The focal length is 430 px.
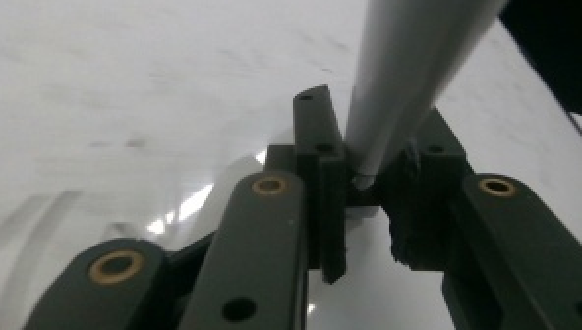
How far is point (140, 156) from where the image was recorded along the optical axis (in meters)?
0.102

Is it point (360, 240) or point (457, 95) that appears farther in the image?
point (457, 95)

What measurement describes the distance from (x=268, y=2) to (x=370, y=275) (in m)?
0.089

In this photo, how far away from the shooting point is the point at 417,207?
0.274ft

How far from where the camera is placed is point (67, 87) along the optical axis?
0.330ft

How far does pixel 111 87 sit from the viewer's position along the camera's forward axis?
4.12 inches

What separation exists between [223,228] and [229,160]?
45 mm

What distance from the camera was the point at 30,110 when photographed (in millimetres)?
95

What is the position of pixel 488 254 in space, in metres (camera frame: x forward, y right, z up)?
(0.065, 0.031, -0.014)

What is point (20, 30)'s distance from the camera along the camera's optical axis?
0.101 m

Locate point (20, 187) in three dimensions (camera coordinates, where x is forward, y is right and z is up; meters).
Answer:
(0.090, -0.054, -0.005)

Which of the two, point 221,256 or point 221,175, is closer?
point 221,256

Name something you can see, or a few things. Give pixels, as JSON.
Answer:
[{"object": "pale grey marker", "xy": [425, 38]}]

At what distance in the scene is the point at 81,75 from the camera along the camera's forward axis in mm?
103

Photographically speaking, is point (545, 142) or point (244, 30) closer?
point (244, 30)

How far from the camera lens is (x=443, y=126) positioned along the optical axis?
9.1 centimetres

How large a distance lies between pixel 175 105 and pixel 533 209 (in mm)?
84

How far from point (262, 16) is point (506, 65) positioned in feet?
0.395
